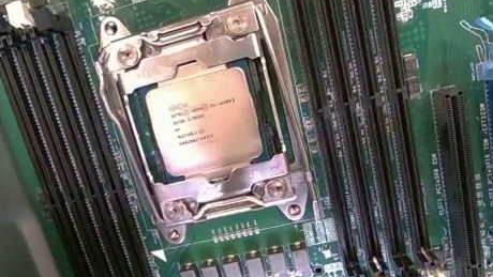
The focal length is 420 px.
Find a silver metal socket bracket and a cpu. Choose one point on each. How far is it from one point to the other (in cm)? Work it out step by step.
Silver metal socket bracket: at (190, 200), depth ≈ 18.9 cm
Cpu: at (200, 120), depth ≈ 17.5 cm
Offset in the image plane ≈ 3.4 cm
Depth offset = 18.9 - 17.5 = 1.4 cm
Straight-line distance = sqrt(offset in the image plane^2 + depth offset^2) = sqrt(3.4^2 + 1.4^2) = 3.7 cm
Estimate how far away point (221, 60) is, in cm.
16.8
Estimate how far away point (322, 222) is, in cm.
19.0
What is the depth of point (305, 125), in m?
0.18
